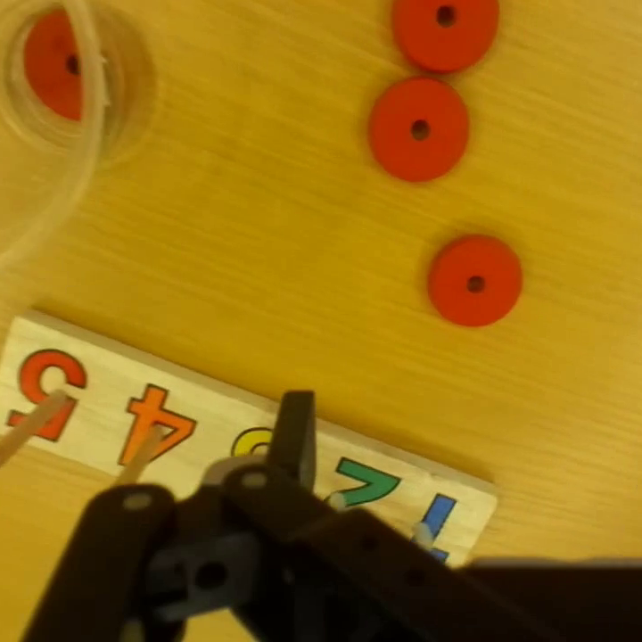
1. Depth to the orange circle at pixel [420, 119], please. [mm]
236 mm
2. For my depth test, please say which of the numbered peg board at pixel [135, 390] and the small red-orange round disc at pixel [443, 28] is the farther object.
the numbered peg board
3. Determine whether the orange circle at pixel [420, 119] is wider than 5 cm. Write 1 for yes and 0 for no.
0
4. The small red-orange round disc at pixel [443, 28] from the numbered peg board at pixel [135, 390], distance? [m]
0.184 m
